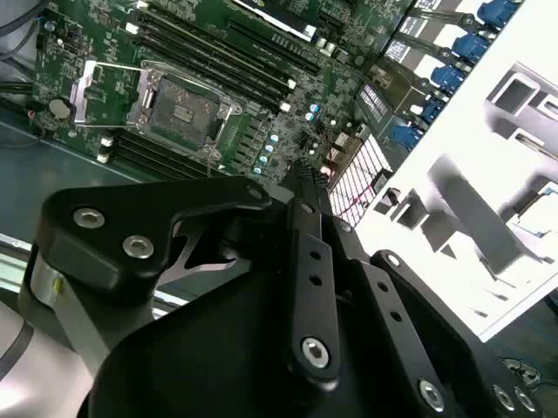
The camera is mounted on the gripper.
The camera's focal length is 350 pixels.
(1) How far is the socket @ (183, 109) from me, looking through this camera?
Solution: About 34.1 cm
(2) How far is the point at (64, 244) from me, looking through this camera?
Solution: About 6.7 cm
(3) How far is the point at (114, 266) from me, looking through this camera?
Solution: About 6.6 cm
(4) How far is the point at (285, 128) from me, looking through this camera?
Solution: About 35.0 cm
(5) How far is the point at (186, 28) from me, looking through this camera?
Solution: About 30.3 cm
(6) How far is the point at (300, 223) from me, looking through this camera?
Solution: About 11.0 cm
